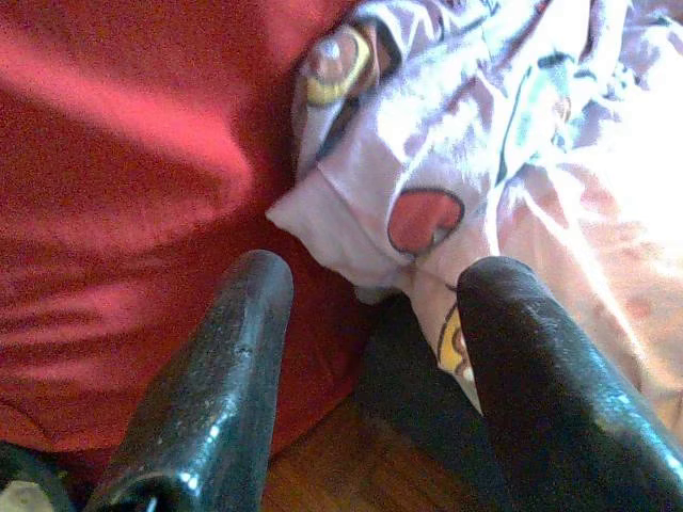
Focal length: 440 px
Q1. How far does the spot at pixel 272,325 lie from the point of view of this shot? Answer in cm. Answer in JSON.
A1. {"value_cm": 7.7}

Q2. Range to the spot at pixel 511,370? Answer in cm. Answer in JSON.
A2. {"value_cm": 7.5}

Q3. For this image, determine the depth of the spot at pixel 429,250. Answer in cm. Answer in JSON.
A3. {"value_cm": 31.3}

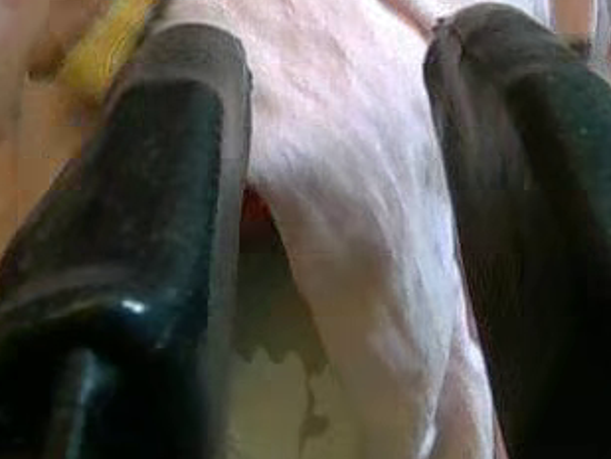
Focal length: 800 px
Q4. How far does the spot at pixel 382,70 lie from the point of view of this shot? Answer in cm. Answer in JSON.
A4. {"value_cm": 12.6}

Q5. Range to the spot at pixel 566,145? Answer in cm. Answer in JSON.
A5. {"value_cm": 6.8}

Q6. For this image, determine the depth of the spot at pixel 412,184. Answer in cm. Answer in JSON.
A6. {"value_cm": 12.8}

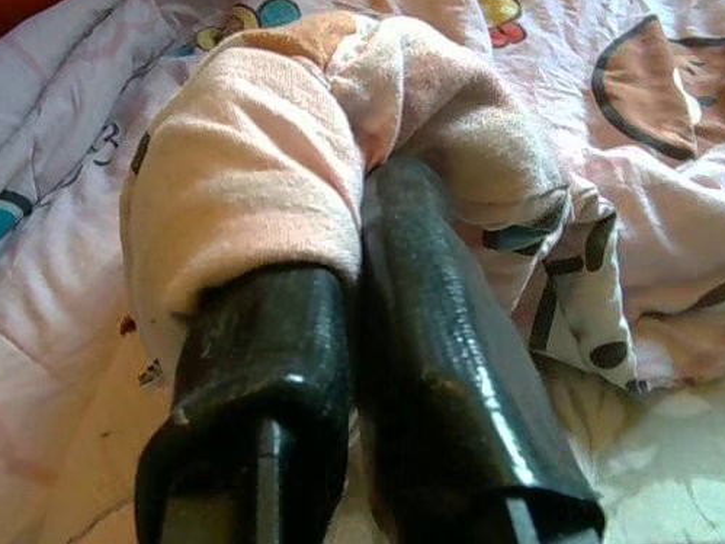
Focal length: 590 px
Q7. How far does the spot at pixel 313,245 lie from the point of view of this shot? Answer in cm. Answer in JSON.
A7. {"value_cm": 6.3}

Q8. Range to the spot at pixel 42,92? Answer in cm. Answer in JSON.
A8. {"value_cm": 45.1}

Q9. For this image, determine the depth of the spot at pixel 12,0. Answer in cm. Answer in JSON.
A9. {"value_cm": 47.1}

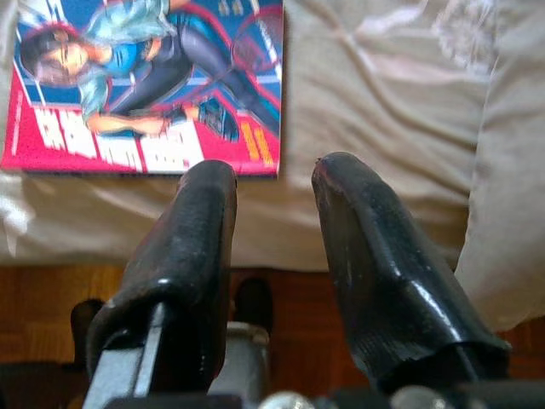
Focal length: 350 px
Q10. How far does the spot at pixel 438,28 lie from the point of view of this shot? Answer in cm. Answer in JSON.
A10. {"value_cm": 25.3}

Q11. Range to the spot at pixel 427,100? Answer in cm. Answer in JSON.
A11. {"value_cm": 24.8}

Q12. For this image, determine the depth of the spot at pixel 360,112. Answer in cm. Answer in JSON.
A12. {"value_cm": 25.2}

